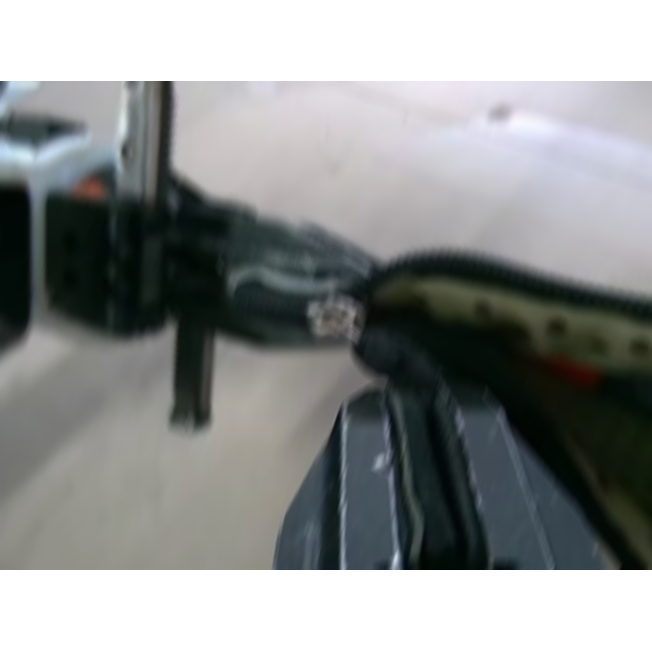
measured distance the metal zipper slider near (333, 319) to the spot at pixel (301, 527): 63 millimetres
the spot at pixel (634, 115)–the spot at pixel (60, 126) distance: 225 millimetres
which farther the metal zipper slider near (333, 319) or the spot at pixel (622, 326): the metal zipper slider near (333, 319)
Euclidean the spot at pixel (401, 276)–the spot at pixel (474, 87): 219 millimetres
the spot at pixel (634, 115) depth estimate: 230 millimetres
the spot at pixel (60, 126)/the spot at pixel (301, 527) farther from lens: the spot at pixel (60, 126)
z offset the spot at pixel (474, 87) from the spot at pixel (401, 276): 179 millimetres
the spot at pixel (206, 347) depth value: 175 millimetres
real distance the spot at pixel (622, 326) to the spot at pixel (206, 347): 126 millimetres
